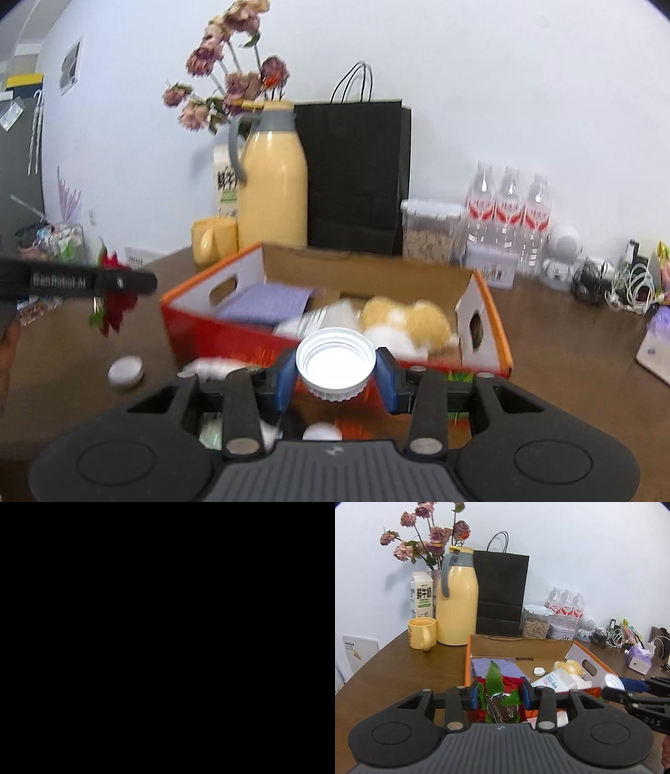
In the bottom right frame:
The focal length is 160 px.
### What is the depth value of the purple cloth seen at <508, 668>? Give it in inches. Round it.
14

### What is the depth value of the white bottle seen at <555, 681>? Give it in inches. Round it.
11

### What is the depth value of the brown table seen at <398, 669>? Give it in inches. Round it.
13

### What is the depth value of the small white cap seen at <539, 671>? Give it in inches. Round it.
15

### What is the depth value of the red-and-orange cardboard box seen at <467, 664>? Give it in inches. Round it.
11

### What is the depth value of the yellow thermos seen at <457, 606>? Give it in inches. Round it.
18

